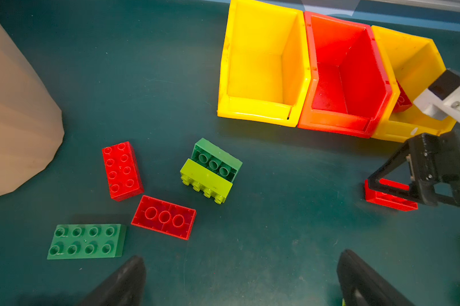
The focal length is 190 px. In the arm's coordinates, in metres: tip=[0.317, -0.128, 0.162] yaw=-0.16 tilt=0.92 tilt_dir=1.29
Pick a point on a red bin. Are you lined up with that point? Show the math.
Red bin: at (349, 91)
Where the gripper would land, going straight down: (217, 249)
Offset right in the picture ≈ 0.220 m
Offset up in the picture ≈ 0.230 m
Picture right, in the arm's axes = (cos(yaw), sin(yaw)) = (cos(-0.16), sin(-0.16)) = (0.987, -0.159)
Picture up, in the arm's axes = (-sin(yaw), cos(yaw)) = (0.159, 0.987)
Move = offset right · picture right + offset up · picture up = 0.220 · (0.987, -0.159) + 0.230 · (0.159, 0.987) = (0.254, 0.192) m
Target = tip + move = (0.317, -0.128) + (0.254, 0.192) = (0.571, 0.064) m
Length of the move = √(0.254² + 0.192²) = 0.318 m
Lined up (within 0.02 m)? 0.318 ≥ 0.02, so no
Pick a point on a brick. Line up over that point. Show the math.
Brick: at (120, 158)
Where the gripper would land, going straight down: (217, 249)
Offset right in the picture ≈ -0.127 m
Offset up in the picture ≈ 0.096 m
Picture right, in the arm's axes = (cos(yaw), sin(yaw)) = (cos(-0.16), sin(-0.16)) = (0.987, -0.159)
Picture up, in the arm's axes = (-sin(yaw), cos(yaw)) = (0.159, 0.987)
Move = offset right · picture right + offset up · picture up = -0.127 · (0.987, -0.159) + 0.096 · (0.159, 0.987) = (-0.110, 0.115) m
Target = tip + move = (0.317, -0.128) + (-0.110, 0.115) = (0.207, -0.013) m
Length of the move = √((-0.110)² + 0.115²) = 0.159 m
Lined up before the move (within 0.02 m)? 0.159 ≥ 0.02, so no
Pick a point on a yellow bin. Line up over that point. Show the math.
Yellow bin: at (266, 72)
Where the gripper would land, going straight down: (217, 249)
Offset right in the picture ≈ 0.076 m
Offset up in the picture ≈ 0.271 m
Picture right, in the arm's axes = (cos(yaw), sin(yaw)) = (cos(-0.16), sin(-0.16)) = (0.987, -0.159)
Picture up, in the arm's axes = (-sin(yaw), cos(yaw)) = (0.159, 0.987)
Move = offset right · picture right + offset up · picture up = 0.076 · (0.987, -0.159) + 0.271 · (0.159, 0.987) = (0.118, 0.255) m
Target = tip + move = (0.317, -0.128) + (0.118, 0.255) = (0.435, 0.127) m
Length of the move = √(0.118² + 0.255²) = 0.281 m
Lined up before the move (within 0.02 m)? 0.281 ≥ 0.02, so no
